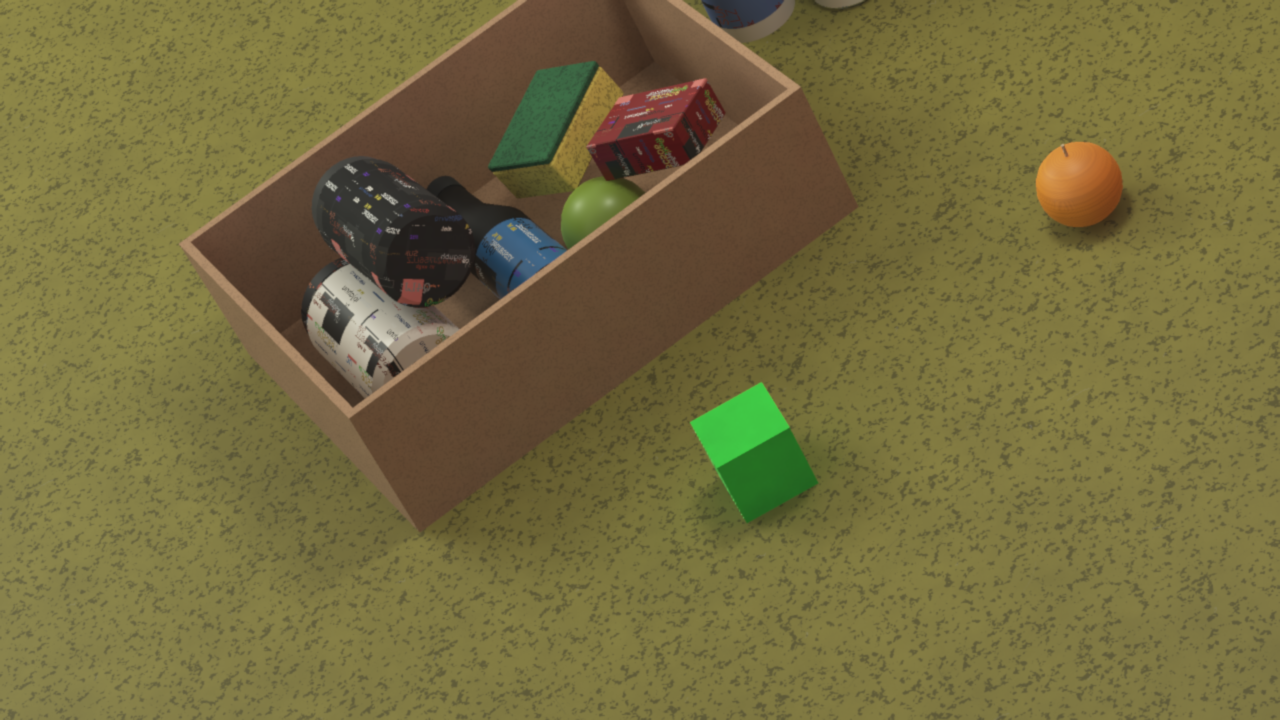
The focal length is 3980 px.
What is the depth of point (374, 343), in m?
2.874
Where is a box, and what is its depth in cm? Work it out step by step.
Location: (656, 130)
Opposite edges: (587, 145), (723, 115)
Apparent size = √((723 − 587)² + (145 − 115)²) = 139 px
True size ≈ 10.2 cm
Distance = focal length × true size / apparent size = 3980 × 10.2 / 139 = 292.1 cm
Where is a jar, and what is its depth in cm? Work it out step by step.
Location: (393, 231)
Opposite edges: (359, 271), (425, 189)
Apparent size = √((425 − 359)² + (271 − 189)²) = 105 px
True size ≈ 7.5 cm
Distance = focal length × true size / apparent size = 3980 × 7.5 / 105 = 284.3 cm
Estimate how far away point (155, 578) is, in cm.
291.7
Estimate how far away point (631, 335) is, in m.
2.855
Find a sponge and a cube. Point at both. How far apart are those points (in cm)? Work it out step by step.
Sponge: at (554, 130), depth ≈ 294.2 cm
Cube: at (754, 452), depth ≈ 268.0 cm
Difference in the image plane ≈ 27.1 cm
Depth difference = 294.2 − 268.0 = 26.2 cm
Distance = √(difference in the image plane² + depth difference²) = √(27.1² + 26.2²) = 37.7 cm
